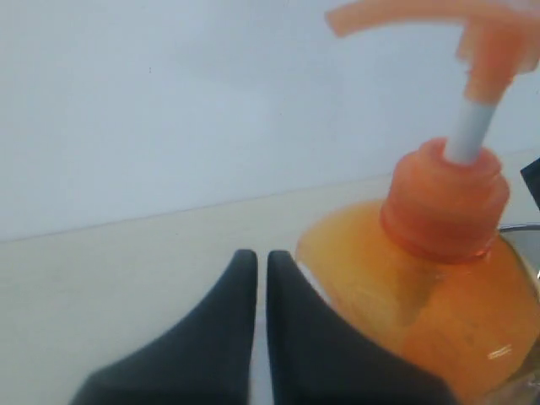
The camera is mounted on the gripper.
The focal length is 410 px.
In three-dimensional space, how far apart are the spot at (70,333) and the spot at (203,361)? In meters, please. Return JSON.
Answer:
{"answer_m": 0.352}
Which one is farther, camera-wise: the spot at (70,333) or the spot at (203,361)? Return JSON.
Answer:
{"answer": "spot at (70,333)"}
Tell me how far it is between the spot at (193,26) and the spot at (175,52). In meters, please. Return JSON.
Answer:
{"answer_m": 0.029}
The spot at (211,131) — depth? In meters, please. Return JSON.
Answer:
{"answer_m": 0.445}
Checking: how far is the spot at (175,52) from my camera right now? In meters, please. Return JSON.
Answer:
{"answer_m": 0.389}
